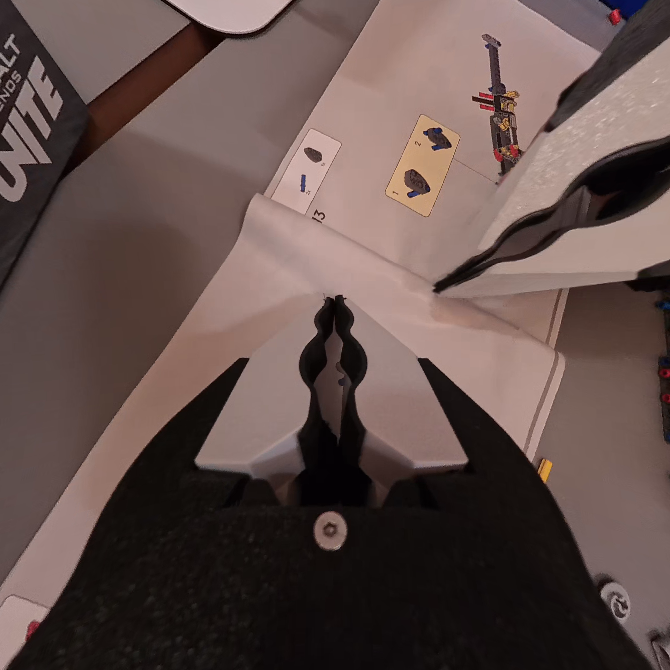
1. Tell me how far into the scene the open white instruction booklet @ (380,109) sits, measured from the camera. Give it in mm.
179
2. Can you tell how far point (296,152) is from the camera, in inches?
6.3
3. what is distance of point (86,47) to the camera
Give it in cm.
15.3
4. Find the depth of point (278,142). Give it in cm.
16.4
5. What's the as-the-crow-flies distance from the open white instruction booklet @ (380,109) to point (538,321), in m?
0.167
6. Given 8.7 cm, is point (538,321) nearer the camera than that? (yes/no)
no
